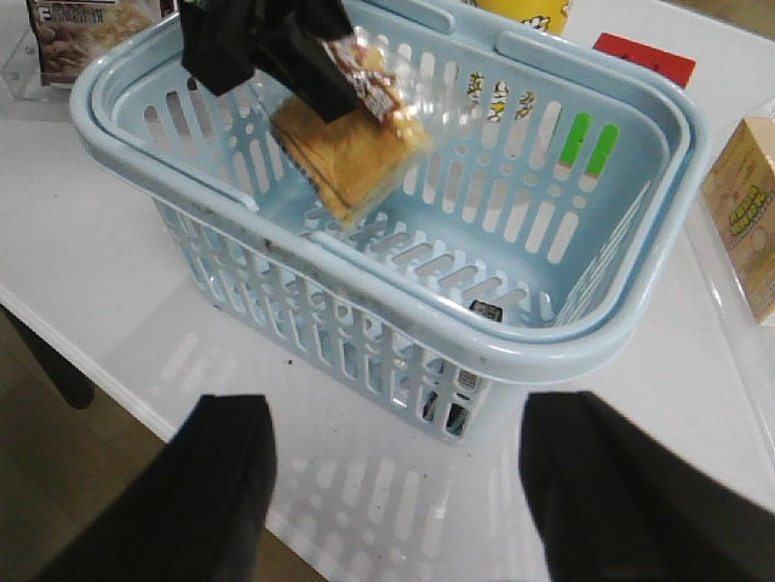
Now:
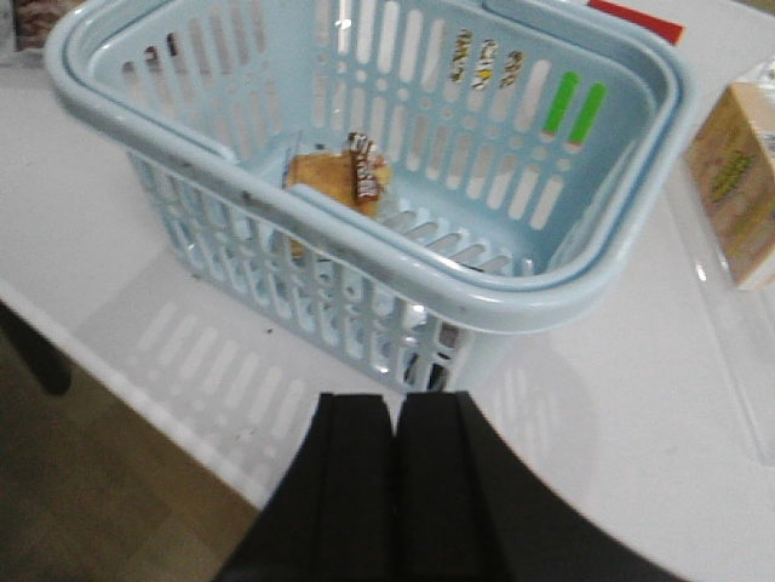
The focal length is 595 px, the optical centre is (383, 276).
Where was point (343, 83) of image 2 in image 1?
hidden
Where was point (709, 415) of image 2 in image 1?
[728, 452]
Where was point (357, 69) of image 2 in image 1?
hidden
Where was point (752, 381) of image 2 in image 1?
[772, 417]
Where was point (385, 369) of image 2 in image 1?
[405, 404]
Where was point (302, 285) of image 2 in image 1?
[321, 322]
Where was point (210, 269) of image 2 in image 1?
[230, 302]
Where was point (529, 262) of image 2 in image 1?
[547, 296]
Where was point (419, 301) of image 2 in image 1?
[438, 349]
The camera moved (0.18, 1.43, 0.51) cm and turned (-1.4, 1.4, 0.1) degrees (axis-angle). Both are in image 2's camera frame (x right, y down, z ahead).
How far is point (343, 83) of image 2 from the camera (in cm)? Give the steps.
Same point in image 1: hidden, so can't triangulate
Estimated depth ≈ 48.4 cm
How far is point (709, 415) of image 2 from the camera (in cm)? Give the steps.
Same point in image 1: (728, 452)
Lens distortion: small
Without the rotation = (728, 452) rotated by (1.4, -1.4, -0.1) degrees = (707, 433)
Parallax in y = 433 - 415 = 18 px
Pixels from centre = 433 - 276 = 157 px
Depth = (focal length × move down - pixels from centre × move ahead) / parallax = (595 × 1.43 - 157 × 0.51) / 18 = (850.85 - 80.07) / 18 = 770.78 / 18 = 42.8 cm
